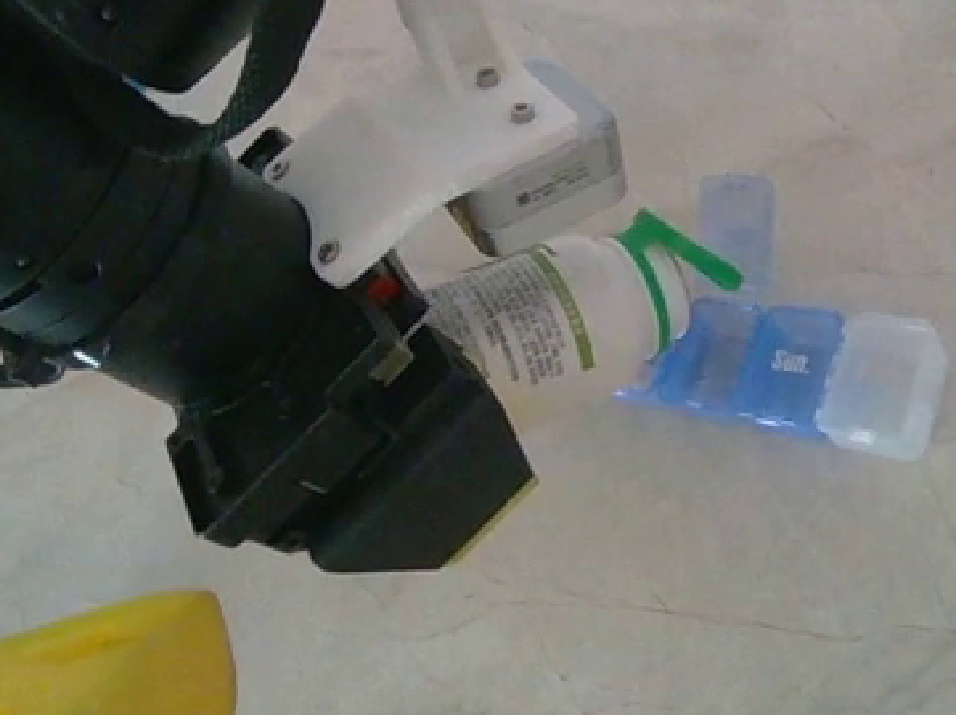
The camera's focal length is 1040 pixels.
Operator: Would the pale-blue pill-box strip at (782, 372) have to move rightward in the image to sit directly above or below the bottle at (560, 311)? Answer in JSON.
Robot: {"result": "no"}
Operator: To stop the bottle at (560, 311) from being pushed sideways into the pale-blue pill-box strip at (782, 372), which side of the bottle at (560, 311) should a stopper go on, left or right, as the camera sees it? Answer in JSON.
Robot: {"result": "right"}
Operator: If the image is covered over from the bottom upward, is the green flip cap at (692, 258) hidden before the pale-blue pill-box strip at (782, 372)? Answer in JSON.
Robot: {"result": "no"}
